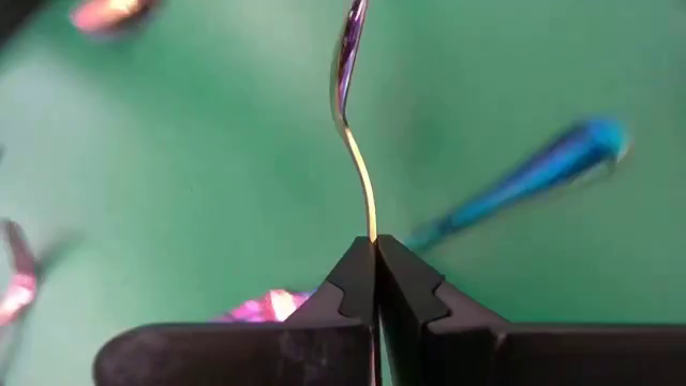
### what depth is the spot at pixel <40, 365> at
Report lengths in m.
0.209 metres

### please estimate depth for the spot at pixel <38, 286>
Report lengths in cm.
23.1 centimetres

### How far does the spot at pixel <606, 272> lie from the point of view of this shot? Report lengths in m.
0.111 metres

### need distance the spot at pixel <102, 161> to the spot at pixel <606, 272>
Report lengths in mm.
290 millimetres

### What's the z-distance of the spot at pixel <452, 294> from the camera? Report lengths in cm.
7.0 centimetres

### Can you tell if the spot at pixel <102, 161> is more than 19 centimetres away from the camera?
yes

